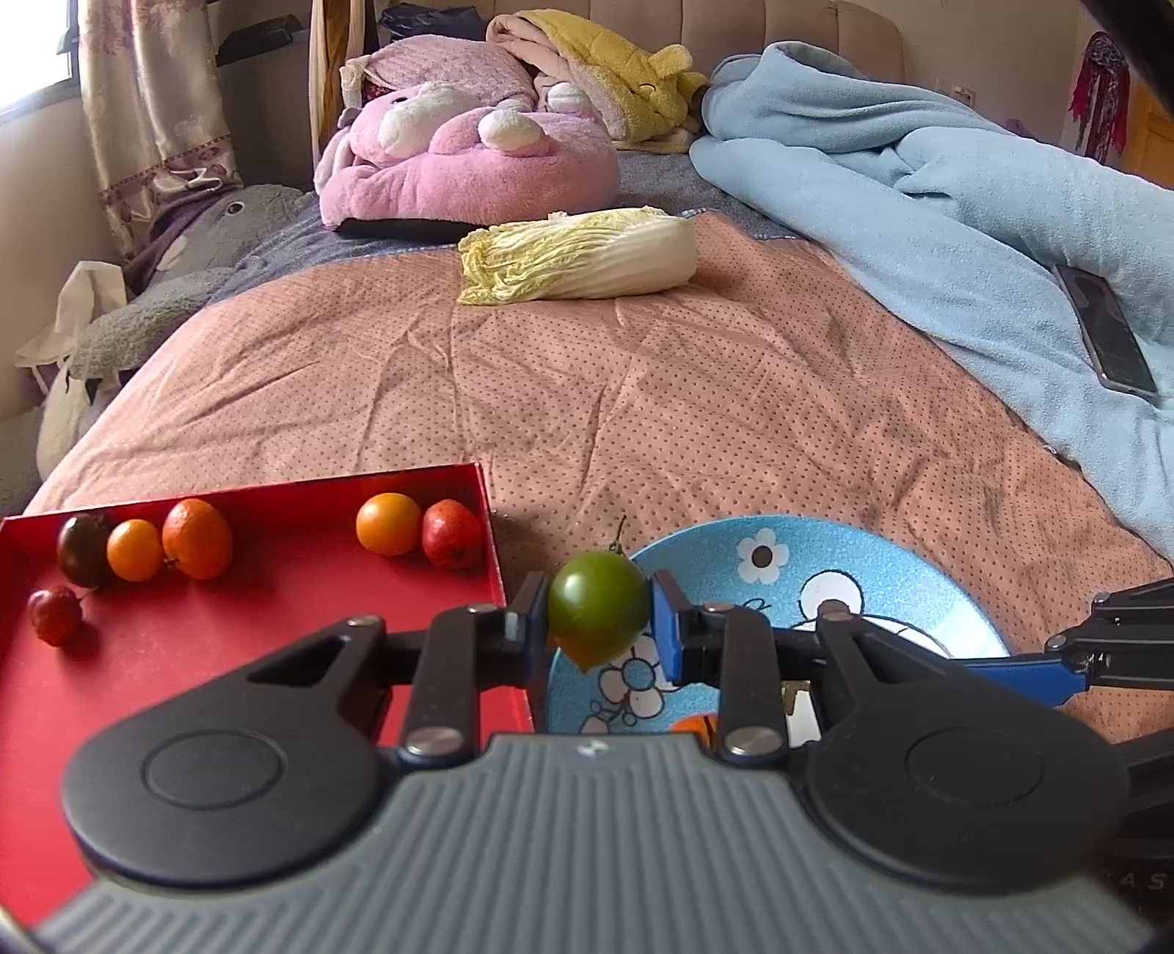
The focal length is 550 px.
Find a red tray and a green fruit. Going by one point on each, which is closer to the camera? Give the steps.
Red tray: at (299, 574), depth: about 23.2 cm
Green fruit: at (596, 607), depth: about 13.9 cm
Compare the depths: 13.9 < 23.2
Closer to the camera: green fruit
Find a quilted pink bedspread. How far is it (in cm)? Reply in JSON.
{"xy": [764, 385], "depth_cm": 35.8}
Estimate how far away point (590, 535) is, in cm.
26.6
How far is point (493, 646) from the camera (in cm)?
10.5
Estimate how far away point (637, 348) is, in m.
0.380
